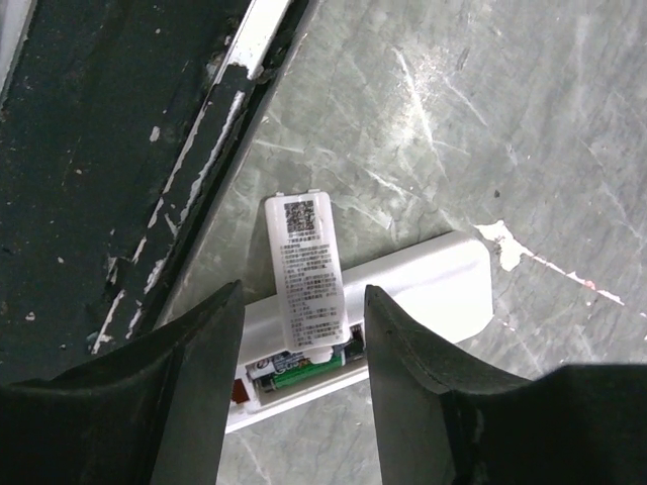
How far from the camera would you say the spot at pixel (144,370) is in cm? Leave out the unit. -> 7.6
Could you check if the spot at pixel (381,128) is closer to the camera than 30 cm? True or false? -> true
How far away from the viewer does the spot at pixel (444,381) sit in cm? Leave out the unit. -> 7.0
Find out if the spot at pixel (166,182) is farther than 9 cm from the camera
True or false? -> true
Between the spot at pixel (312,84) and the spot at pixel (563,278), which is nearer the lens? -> spot at pixel (312,84)
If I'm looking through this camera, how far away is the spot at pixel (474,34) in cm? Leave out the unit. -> 15.5
